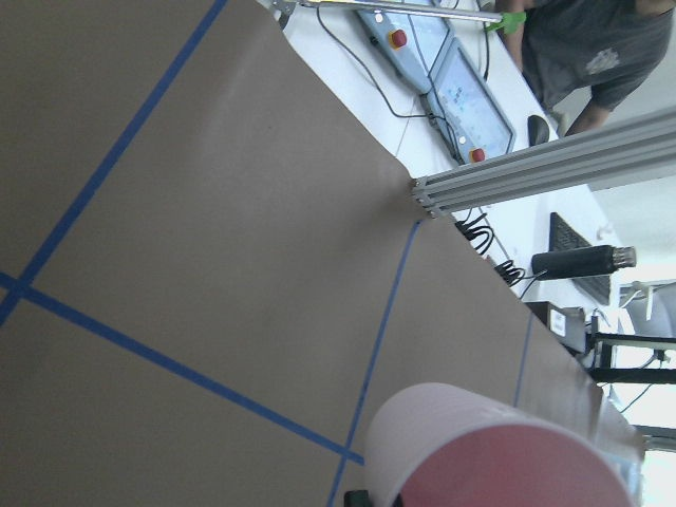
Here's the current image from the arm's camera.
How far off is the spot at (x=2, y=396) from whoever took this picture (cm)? 36 centimeters.
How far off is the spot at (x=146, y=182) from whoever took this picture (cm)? 46 centimeters.
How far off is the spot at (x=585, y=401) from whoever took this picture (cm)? 114 centimeters.
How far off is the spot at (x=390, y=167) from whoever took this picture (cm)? 72 centimeters.
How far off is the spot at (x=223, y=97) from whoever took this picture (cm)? 53 centimeters.
